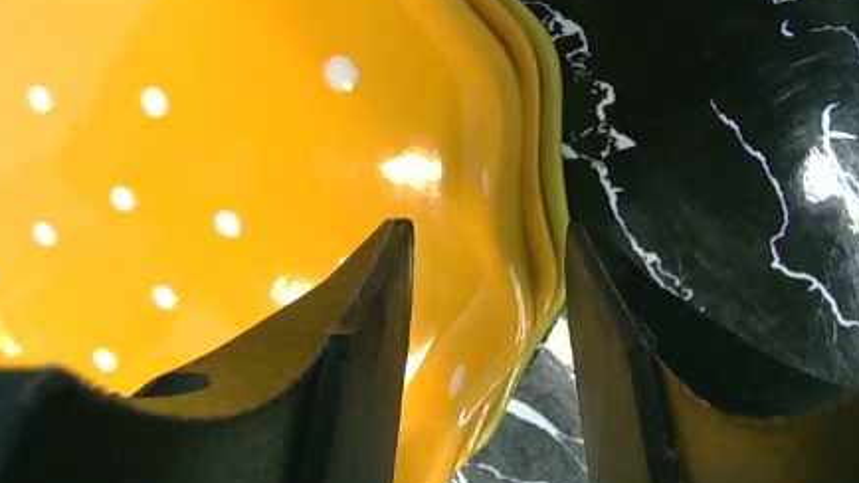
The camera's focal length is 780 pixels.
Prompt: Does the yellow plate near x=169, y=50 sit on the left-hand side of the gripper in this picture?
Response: Yes

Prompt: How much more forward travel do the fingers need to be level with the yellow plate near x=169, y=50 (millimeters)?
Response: 44 mm

